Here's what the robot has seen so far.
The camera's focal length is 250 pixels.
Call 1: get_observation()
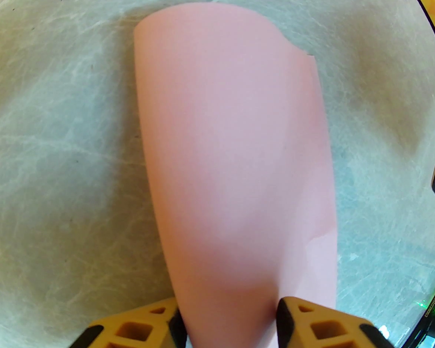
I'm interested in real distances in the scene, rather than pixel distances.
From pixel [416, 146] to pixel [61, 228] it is 0.235m.
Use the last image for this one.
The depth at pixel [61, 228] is 0.074m.
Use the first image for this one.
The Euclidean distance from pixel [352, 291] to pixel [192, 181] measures 0.127m.
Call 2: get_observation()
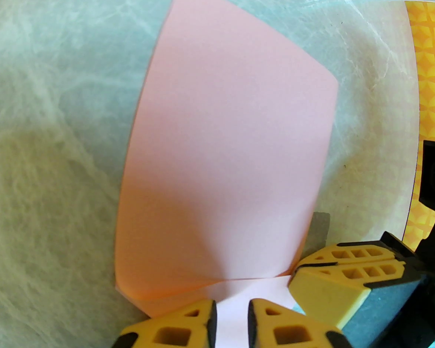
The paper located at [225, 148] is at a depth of 0.082m.
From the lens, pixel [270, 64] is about 0.087m away.
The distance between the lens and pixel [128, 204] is 0.065m.
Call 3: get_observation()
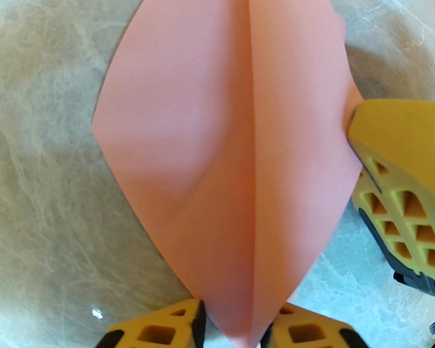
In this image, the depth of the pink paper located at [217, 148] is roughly 0.087m.
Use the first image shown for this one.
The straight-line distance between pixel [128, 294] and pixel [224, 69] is 0.094m.
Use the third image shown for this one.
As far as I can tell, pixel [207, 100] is 0.086m from the camera.
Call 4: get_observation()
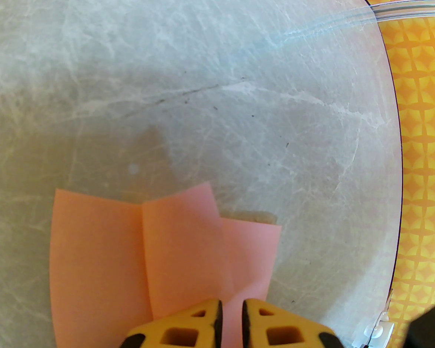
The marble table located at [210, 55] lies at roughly 0.090m from the camera.
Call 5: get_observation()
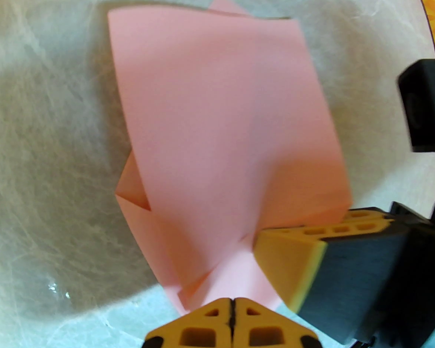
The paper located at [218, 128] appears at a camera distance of 0.100m.
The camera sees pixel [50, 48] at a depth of 0.065m.
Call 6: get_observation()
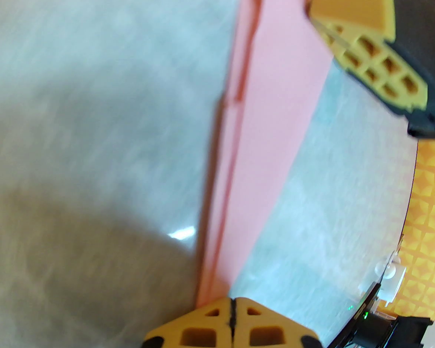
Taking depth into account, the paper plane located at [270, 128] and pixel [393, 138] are 0.204m apart.
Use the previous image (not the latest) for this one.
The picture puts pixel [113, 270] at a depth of 0.091m.
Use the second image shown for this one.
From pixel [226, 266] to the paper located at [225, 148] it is 0.045m.
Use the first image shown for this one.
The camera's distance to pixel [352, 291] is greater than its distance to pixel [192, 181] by 0.041m.
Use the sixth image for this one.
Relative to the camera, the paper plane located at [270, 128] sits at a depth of 0.086m.
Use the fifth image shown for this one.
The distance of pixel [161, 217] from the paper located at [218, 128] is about 0.041m.
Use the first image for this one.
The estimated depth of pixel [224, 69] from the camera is 0.091m.
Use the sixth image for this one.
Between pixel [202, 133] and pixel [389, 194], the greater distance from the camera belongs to pixel [389, 194].
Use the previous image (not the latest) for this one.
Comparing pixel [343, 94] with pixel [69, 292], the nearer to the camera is pixel [69, 292].
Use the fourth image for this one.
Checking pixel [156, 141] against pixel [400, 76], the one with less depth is pixel [156, 141].
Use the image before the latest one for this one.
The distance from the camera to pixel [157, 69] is 0.085m.
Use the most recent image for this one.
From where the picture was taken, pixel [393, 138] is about 0.207m away.
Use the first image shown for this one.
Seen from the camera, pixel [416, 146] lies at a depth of 0.152m.
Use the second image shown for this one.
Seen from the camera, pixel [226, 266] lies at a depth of 0.091m.
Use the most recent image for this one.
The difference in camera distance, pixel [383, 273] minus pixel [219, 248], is 0.303m.
